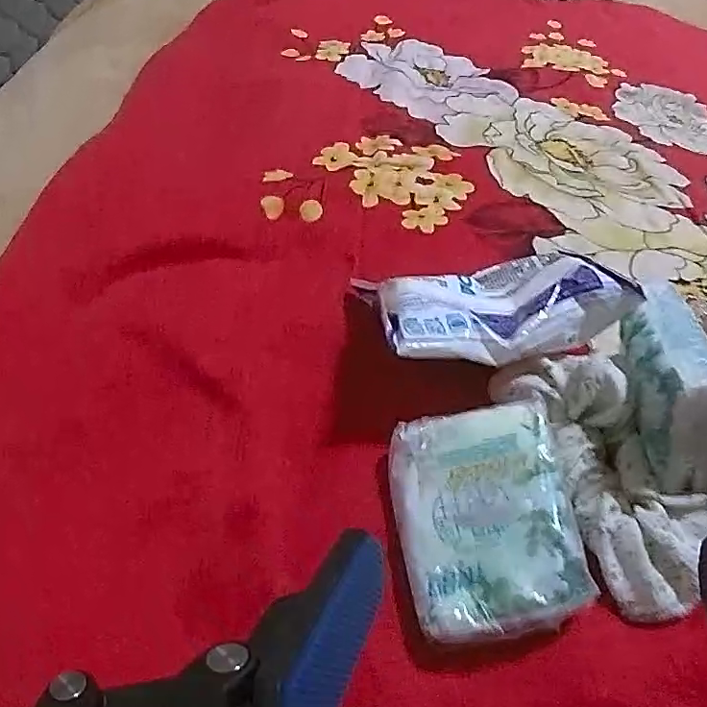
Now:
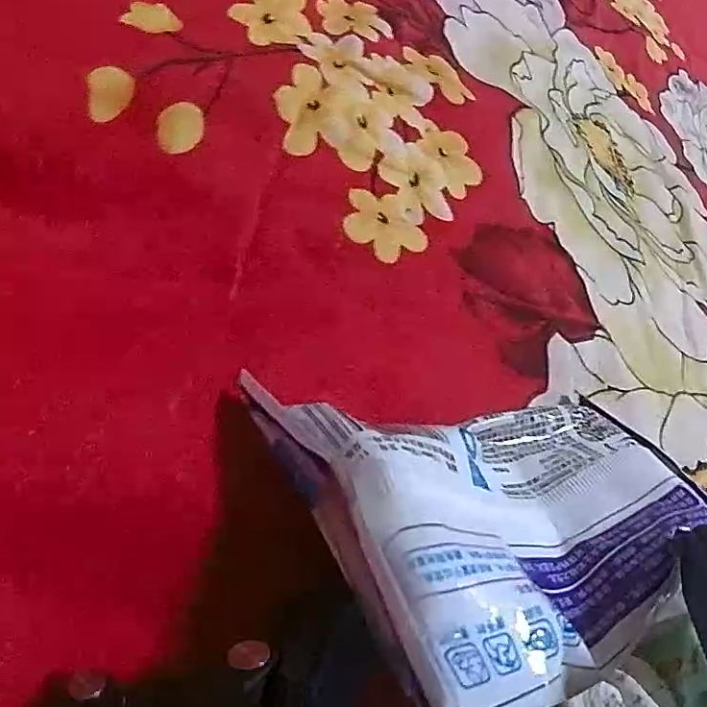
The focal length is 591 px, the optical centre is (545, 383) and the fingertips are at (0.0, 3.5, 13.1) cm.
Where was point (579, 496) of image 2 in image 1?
[529, 288]
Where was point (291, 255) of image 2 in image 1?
[378, 242]
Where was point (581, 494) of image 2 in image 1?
[530, 287]
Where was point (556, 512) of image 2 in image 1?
[515, 297]
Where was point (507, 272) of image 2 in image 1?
[499, 220]
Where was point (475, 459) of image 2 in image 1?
[469, 285]
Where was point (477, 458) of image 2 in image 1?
[470, 285]
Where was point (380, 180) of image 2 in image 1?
[416, 204]
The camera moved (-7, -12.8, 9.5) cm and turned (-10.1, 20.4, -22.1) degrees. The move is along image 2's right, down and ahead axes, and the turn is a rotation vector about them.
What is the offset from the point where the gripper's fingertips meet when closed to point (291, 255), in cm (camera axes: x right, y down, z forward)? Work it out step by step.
Match in image 1: (378, 242)
Lens distortion: noticeable, but triangulation still works here
Corrected for the turn = (378, 242) rotated by (10.1, -20.4, 22.1) degrees = (206, -24)
Parallax in y = -24 - 255 = -279 px
Pixels from centre = -24 - 383 = -407 px
Depth = (focal length * move down - pixels from centre * move ahead) / parallax = (591 * (-12.8) - (-407) * 9.5) / (-279) = (-7564.8 - (-3866.5)) / (-279) = -3698.3 / (-279) = 13.3 cm
Right of the camera ≈ -6.2 cm
Down from the camera ≈ -3.1 cm
Offset = (right, down, depth) - fingertips = (-6.2, -3.1, 13.3) - (0.0, 3.5, 13.1) = (-6.2, -6.6, 0.2) cm
Is that point where the fingertips would close? no
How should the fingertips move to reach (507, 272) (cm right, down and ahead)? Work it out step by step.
Match in image 1: (499, 220)
Lens distortion: small
Corrected for the turn = (499, 220) rotated by (10.1, -20.4, 22.1) degrees = (366, 34)
Parallax in y = 34 - 272 = -238 px
Pixels from centre = 34 - 383 = -349 px
Depth = (focal length * move down - pixels from centre * move ahead) / parallax = (591 * (-12.8) - (-349) * 9.5) / (-238) = (-7564.8 - (-3315.5)) / (-238) = -4249.3 / (-238) = 17.9 cm
Right of the camera = (x - centre x) * depth / focal length = (507 - 545) * 17.9 / 591 = -1.2 cm
Down from the camera = (y - centre y) * depth / focal length = (272 - 383) * 17.9 / 591 = -3.4 cm
Offset = (right, down, depth) - fingertips = (-1.2, -3.4, 17.9) - (0.0, 3.5, 13.1) = (-1.2, -6.9, 4.8) cm
Is that point where the fingertips would close? no
